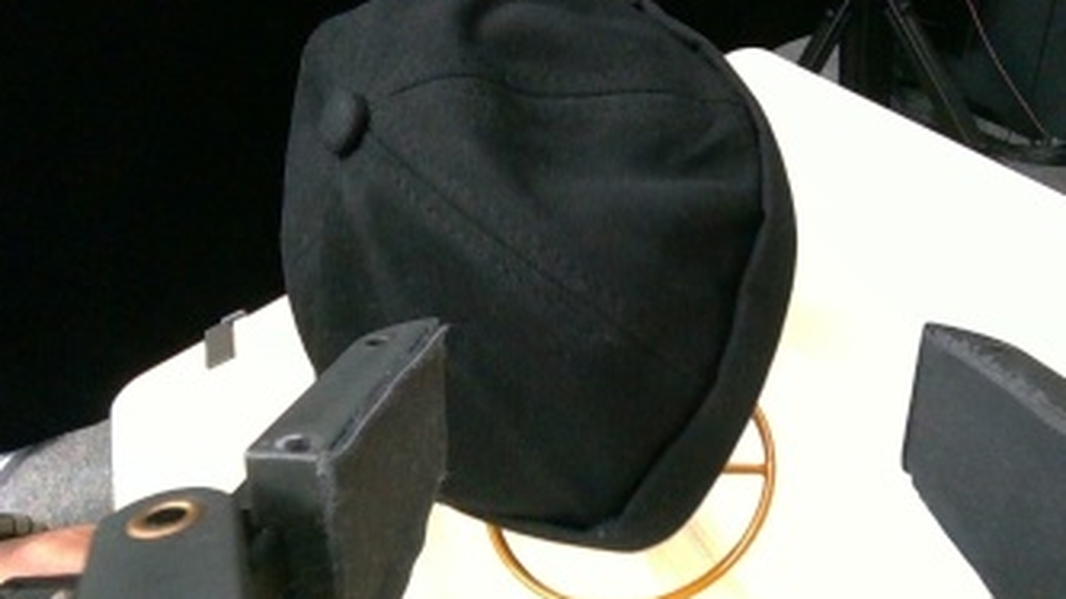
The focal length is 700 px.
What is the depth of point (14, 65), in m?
0.84
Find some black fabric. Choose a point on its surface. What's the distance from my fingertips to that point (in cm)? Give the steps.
Where the fingertips would meet: pixel (661, 364), depth: about 11.2 cm
Black fabric: pixel (539, 196), depth: about 17.1 cm
Forward = object depth - fingertip depth = 17.1 - 11.2 = 5.9 cm
Right of the fingertips: about -2.5 cm
Down from the fingertips: about -3.7 cm
Straight-line distance = sqrt(forward^2 + right^2 + down^2) = sqrt(5.9^2 + (-2.5)^2 + (-3.7)^2) = 7.4 cm
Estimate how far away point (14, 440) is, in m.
1.15
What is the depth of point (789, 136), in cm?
52.6
